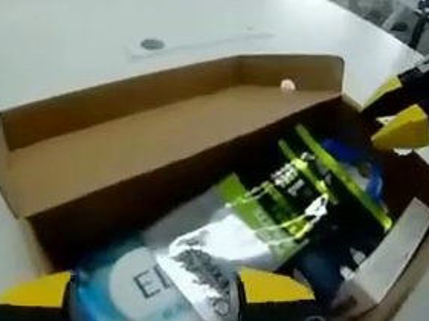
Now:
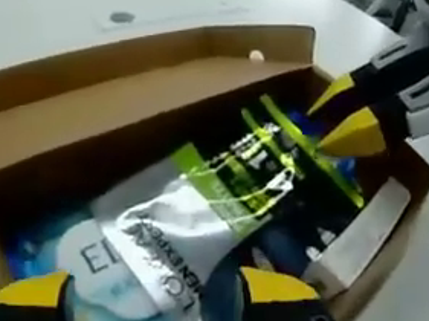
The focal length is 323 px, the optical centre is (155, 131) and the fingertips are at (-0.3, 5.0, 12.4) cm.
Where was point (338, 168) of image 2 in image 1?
[367, 192]
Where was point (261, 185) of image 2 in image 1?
[299, 212]
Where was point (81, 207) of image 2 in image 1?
[133, 235]
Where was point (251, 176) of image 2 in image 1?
[289, 203]
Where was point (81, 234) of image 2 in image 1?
[134, 262]
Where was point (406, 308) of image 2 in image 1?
out of view
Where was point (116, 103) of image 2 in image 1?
[159, 134]
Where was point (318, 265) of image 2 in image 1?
[351, 283]
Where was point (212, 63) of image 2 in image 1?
[245, 92]
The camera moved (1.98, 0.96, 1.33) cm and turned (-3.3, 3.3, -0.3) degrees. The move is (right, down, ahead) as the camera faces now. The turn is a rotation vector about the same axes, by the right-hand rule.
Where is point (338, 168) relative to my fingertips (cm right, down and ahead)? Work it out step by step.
Same point in image 1: (367, 192)
Lens distortion: too large to triangulate
Depth by eye ≈ 21.5 cm
Right of the camera ≈ 13.8 cm
Down from the camera ≈ 2.8 cm
From the fingertips = (right, down, depth) - fingertips = (13.8, 2.8, 21.5) - (-0.3, 5.0, 12.4) = (14.1, -2.2, 9.1) cm
Is that point where the fingertips would close? no
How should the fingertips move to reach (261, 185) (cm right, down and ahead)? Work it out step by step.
Same point in image 1: (299, 212)
Lens distortion: too large to triangulate
Depth by eye ≈ 20.7 cm
Right of the camera ≈ 7.1 cm
Down from the camera ≈ 3.6 cm
From the fingertips = (right, down, depth) - fingertips = (7.1, 3.6, 20.7) - (-0.3, 5.0, 12.4) = (7.4, -1.4, 8.3) cm
Is that point where the fingertips would close? no
